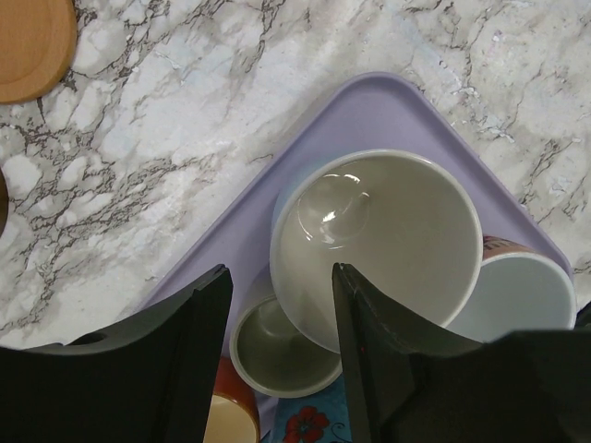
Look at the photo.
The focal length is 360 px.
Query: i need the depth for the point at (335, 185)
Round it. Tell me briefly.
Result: It's 23 centimetres away.
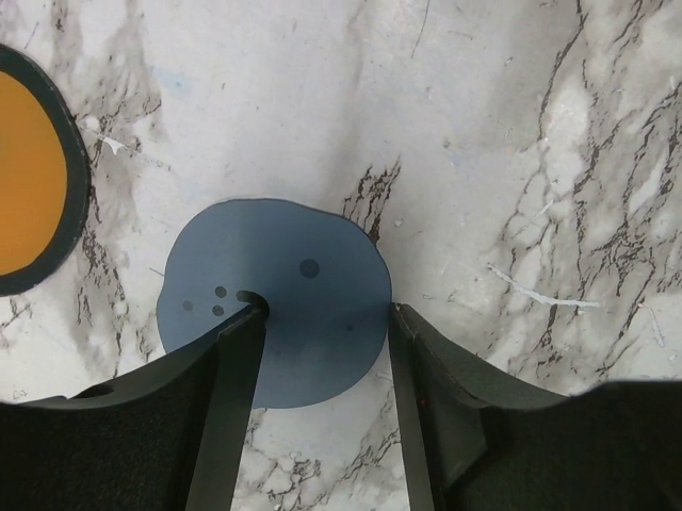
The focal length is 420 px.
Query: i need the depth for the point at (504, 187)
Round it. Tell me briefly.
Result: It's 14 centimetres away.
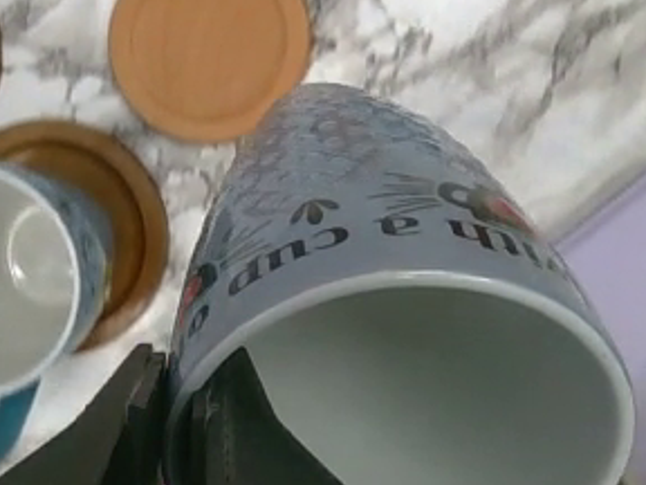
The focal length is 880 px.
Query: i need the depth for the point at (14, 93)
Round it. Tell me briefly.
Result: It's 40 centimetres away.
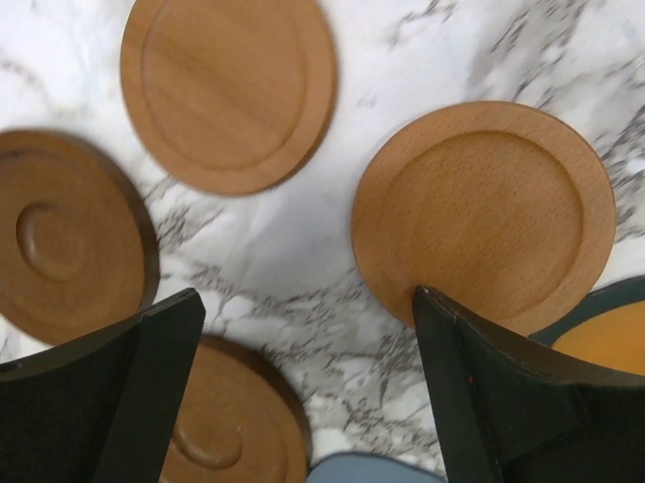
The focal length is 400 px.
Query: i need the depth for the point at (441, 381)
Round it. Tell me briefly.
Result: It's 12 centimetres away.
